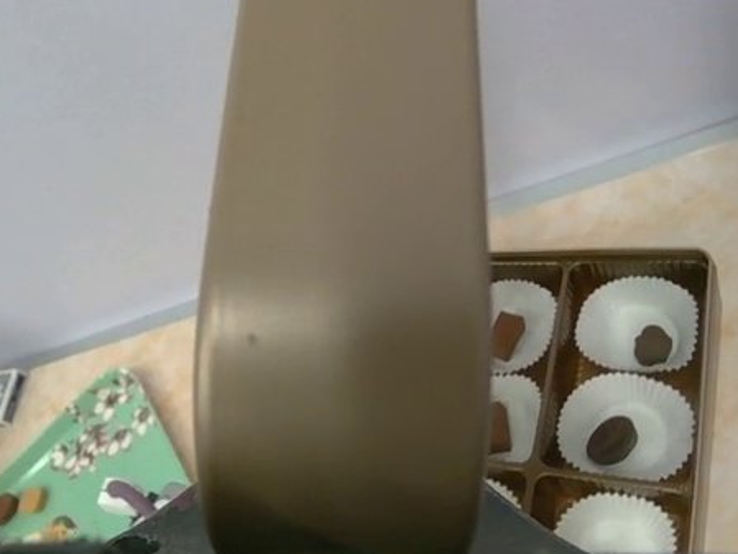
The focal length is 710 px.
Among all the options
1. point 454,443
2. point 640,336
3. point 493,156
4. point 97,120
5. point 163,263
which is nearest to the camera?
point 454,443

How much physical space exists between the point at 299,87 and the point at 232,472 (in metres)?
0.041

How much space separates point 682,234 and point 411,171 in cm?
52.4

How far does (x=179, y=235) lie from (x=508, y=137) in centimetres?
32.3

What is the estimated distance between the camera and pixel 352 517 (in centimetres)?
6.6

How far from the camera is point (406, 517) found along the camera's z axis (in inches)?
2.60

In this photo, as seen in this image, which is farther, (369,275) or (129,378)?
(129,378)

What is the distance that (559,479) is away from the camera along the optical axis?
17.53 inches

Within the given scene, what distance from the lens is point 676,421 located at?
1.475ft

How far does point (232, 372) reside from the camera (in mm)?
66

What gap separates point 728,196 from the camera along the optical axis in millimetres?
542

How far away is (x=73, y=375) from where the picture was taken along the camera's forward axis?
79.5cm

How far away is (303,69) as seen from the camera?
0.080 metres

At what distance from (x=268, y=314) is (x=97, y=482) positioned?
701 millimetres

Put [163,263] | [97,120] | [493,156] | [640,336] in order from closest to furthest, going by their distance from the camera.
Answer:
[640,336] < [97,120] < [493,156] < [163,263]

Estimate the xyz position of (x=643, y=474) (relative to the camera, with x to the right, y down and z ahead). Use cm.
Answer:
(17.2, 12.4, 44.0)

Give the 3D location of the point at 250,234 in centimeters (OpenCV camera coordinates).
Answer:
(-1.2, -0.4, 7.1)

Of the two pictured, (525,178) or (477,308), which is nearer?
(477,308)

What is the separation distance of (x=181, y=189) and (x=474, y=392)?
0.607m

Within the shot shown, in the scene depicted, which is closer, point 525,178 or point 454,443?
point 454,443

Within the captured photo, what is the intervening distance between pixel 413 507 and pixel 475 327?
0.018 m

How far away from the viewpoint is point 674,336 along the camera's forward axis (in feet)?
1.596

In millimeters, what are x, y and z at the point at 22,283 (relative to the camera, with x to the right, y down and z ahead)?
(-368, 7, 751)
